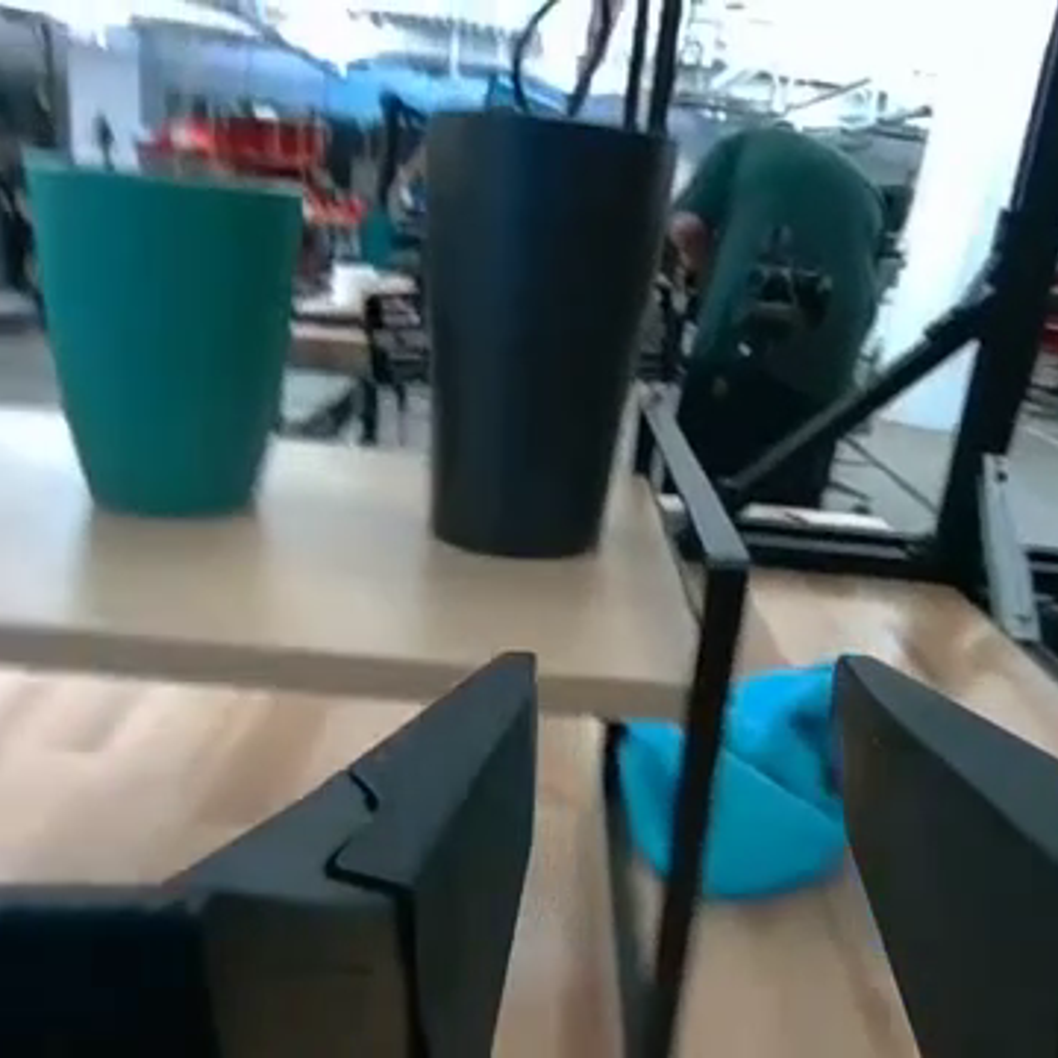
[request] Where should a robot be, right or left of the green cup @ (168, 251), to pull it away from the side edge of the picture it's nearest?
[reply] right
[request] Moving the center of a region of interest from the green cup @ (168, 251) over to the black cup @ (545, 186), is the horizontal move to the left or right?
[reply] right
